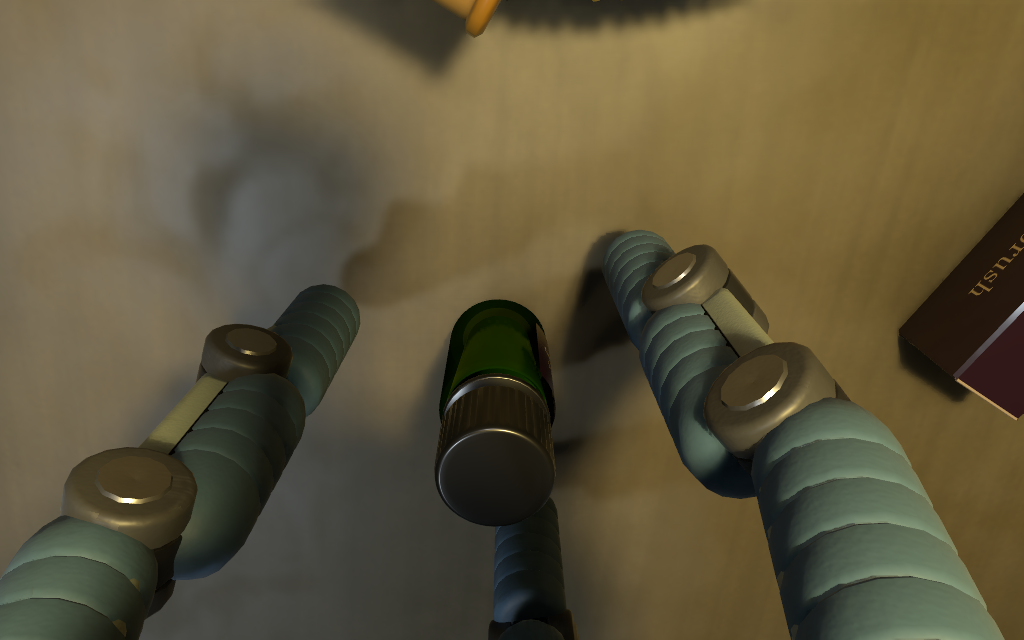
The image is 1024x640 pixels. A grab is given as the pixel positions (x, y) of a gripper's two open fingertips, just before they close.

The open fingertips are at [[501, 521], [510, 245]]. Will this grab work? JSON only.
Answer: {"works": true}

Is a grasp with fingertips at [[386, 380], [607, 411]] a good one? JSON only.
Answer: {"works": true}

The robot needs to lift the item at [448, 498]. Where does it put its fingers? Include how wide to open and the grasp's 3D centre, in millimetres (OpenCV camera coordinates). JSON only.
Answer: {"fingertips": [[391, 392], [604, 396]], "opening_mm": 47, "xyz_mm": [-3, 16, 164]}

